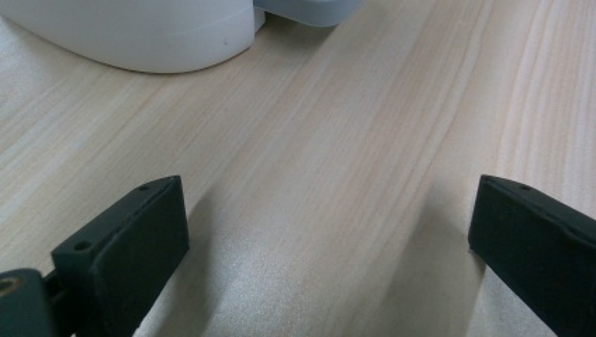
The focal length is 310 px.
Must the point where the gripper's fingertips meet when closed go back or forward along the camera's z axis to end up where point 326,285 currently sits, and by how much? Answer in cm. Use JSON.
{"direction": "back", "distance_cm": 1.7}

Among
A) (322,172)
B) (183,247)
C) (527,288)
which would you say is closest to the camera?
(527,288)

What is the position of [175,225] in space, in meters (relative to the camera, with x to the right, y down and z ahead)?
(-0.033, 0.015, 0.082)

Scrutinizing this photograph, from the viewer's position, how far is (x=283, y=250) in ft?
0.33

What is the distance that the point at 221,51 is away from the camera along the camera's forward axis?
0.418ft

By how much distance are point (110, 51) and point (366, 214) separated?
12.2cm

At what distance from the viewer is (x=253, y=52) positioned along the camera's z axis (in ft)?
0.47

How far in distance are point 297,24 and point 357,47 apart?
33 mm

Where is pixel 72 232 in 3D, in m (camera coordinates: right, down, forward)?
(-0.077, 0.022, 0.103)

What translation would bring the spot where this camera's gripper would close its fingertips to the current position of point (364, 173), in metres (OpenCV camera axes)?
(0.015, -0.006, 0.001)

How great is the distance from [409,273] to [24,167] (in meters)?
0.14

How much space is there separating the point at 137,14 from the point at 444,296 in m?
0.14

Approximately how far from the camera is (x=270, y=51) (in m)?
0.14

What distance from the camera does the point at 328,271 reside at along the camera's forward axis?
0.322 feet

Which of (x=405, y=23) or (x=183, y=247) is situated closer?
(x=183, y=247)

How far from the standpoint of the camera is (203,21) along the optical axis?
0.11 meters

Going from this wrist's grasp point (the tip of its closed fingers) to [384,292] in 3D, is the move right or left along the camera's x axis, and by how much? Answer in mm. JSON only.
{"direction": "right", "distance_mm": 18}

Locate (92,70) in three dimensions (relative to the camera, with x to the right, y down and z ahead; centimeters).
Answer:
(-9.3, -4.4, 13.6)

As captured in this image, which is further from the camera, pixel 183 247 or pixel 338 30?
pixel 338 30

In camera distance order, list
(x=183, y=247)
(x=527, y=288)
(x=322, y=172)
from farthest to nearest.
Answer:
(x=322, y=172) > (x=183, y=247) > (x=527, y=288)

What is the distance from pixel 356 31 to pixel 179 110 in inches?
3.65

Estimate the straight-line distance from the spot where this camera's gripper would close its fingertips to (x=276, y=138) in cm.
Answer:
2.8

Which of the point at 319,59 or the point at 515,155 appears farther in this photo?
the point at 319,59

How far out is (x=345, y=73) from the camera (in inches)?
5.42

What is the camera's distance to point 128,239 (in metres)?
0.06

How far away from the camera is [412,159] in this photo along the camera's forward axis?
0.12 m

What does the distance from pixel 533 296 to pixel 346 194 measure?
0.06 meters
